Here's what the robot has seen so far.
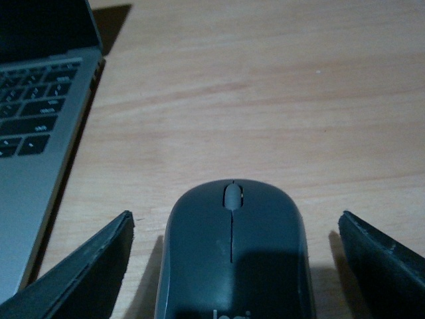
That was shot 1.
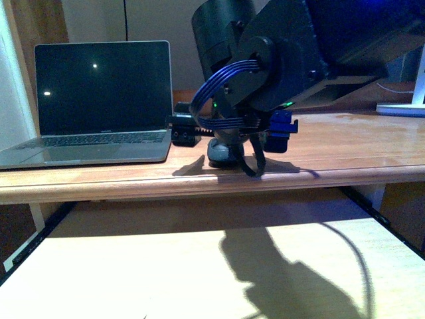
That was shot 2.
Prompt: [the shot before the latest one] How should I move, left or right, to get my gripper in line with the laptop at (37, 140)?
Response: left

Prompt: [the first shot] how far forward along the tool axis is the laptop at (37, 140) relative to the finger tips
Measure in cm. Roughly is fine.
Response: 7 cm

